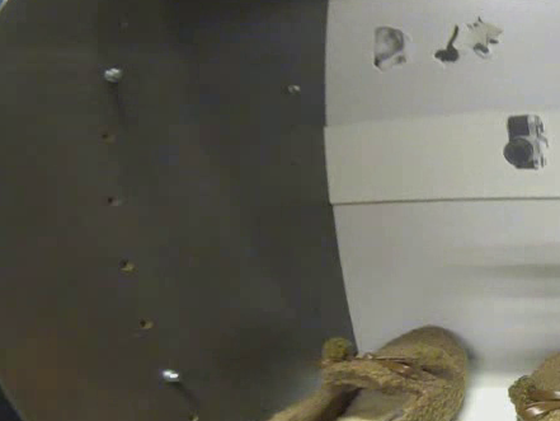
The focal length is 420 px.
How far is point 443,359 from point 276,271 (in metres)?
0.13

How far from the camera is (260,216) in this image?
0.27 metres

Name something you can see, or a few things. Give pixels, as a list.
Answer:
- shoe cabinet (52, 219)

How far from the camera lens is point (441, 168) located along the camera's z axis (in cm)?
29.3

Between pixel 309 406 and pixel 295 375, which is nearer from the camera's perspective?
pixel 309 406

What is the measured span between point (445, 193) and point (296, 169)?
0.11 m

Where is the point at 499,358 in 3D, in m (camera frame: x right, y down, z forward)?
(0.177, 0.143, 0.290)

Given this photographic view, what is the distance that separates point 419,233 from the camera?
0.31m

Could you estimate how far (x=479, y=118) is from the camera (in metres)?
0.27

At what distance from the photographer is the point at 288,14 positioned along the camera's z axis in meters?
0.29

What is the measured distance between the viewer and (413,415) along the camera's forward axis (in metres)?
0.18

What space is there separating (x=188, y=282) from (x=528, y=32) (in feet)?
0.97

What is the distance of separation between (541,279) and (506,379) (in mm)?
99

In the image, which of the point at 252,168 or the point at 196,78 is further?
the point at 252,168

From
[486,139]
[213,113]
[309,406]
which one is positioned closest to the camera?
[309,406]

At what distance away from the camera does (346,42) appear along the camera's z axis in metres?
0.33

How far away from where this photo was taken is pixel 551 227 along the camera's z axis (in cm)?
25.1

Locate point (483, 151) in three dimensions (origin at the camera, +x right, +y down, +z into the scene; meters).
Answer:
(0.142, -0.052, 0.274)
